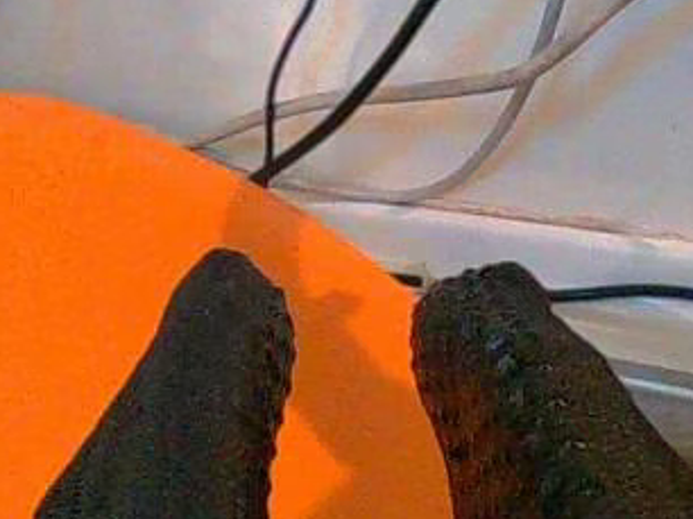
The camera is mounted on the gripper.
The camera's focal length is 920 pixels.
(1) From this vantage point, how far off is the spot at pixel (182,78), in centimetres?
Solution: Maybe 48.7 centimetres.
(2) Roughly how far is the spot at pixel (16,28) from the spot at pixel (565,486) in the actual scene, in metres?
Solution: About 0.525 metres.
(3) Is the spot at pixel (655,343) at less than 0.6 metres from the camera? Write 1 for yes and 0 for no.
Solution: 1
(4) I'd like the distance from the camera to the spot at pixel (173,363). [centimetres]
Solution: About 7.9 centimetres.
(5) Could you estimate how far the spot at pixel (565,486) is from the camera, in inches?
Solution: It's 2.7 inches away.
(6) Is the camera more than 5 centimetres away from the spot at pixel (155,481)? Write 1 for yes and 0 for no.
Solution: 1
